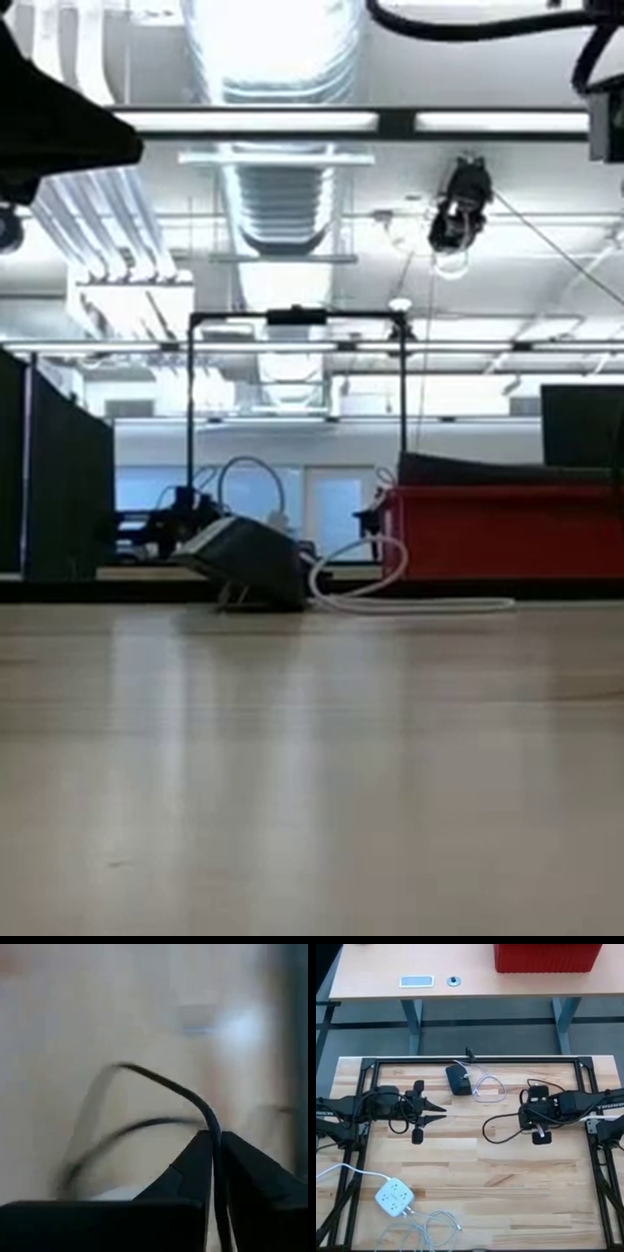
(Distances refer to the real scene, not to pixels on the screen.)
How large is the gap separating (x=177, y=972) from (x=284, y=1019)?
0.16 meters

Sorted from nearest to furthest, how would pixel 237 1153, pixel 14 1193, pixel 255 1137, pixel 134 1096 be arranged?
pixel 237 1153
pixel 14 1193
pixel 134 1096
pixel 255 1137

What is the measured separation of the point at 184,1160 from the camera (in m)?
0.08

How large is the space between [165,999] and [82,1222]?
0.847 feet

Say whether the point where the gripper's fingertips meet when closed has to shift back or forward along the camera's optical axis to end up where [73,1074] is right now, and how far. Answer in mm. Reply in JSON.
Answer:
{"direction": "forward", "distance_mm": 131}

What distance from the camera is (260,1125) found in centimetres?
33.1

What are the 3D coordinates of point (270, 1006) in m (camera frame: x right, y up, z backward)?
(0.146, 0.114, -0.329)

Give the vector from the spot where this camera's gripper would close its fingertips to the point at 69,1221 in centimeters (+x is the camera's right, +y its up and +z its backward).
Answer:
(-3.7, 0.3, 7.0)

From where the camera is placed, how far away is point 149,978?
0.855ft

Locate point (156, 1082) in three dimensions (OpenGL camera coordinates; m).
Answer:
(0.003, 0.015, -0.269)

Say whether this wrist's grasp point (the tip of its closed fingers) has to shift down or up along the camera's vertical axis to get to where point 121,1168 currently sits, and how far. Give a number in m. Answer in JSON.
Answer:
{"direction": "down", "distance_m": 0.045}

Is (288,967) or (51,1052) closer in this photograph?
(51,1052)

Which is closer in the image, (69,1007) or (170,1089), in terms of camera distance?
(69,1007)

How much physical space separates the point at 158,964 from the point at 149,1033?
66mm

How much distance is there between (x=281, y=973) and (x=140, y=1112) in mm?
256

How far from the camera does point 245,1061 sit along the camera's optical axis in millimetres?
315

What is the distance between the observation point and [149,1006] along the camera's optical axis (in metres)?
0.26

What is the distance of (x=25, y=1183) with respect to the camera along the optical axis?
0.23 m

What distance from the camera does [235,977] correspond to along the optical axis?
0.996 feet

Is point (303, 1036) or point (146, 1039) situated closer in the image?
point (146, 1039)

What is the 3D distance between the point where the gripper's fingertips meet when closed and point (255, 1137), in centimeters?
24.4

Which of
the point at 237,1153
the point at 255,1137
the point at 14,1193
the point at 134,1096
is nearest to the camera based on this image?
the point at 237,1153

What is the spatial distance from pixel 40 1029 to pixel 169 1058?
0.367 feet

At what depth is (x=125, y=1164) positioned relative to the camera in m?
0.26

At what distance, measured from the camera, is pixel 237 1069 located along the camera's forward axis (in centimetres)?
31.0

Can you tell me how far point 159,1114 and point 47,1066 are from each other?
10.5 centimetres

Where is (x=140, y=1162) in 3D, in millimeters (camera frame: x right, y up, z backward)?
(-11, -60, -265)
